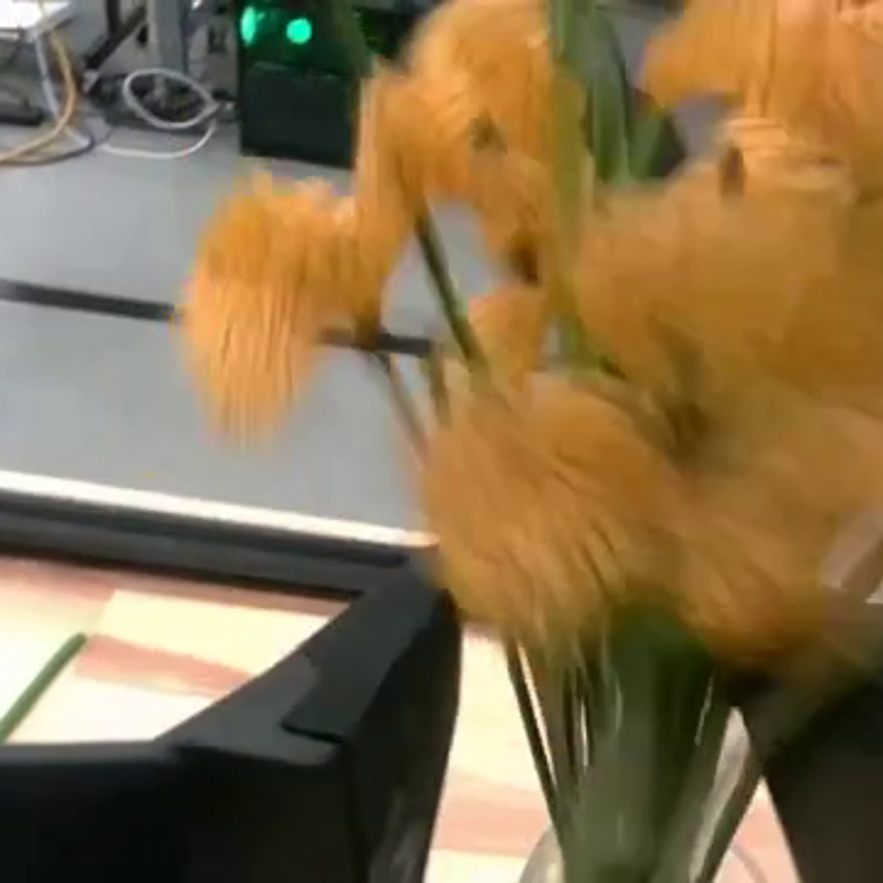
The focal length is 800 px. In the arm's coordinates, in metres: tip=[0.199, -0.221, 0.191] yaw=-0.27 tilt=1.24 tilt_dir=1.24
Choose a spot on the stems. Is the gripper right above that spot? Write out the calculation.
Stems: at (636, 712)
Where the gripper would land: (597, 579)
Error right in the image ≈ 0.001 m
Error up in the image ≈ -0.026 m
Image right, in the arm's axes = (cos(yaw), sin(yaw)) = (cos(-0.27), sin(-0.27)) = (0.964, -0.267)
Image up, in the arm's axes = (-sin(yaw), cos(yaw)) = (0.267, 0.964)
Move = error right × image right + error up × image up = 0.001 × (0.964, -0.267) + (-0.026) × (0.267, 0.964) = (-0.006, -0.025) m
Target = tip + move = (0.199, -0.221) + (-0.006, -0.025) = (0.193, -0.246) m
Distance to move = √((-0.006)² + (-0.025)²) = 0.026 m
Lined up (within 0.02 m)? 0.026 ≥ 0.02, so no
